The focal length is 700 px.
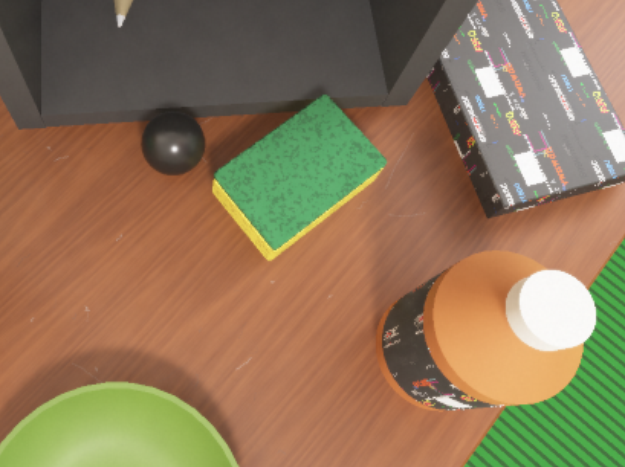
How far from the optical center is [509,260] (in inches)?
13.21

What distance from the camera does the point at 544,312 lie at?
0.29 meters

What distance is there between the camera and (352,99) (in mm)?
456

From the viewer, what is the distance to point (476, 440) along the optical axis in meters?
0.43

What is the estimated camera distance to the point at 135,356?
0.40 metres

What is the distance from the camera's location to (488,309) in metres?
0.31

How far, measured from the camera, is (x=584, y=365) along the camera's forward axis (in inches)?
44.91

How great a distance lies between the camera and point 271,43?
0.45 m

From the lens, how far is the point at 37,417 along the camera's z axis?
359 millimetres
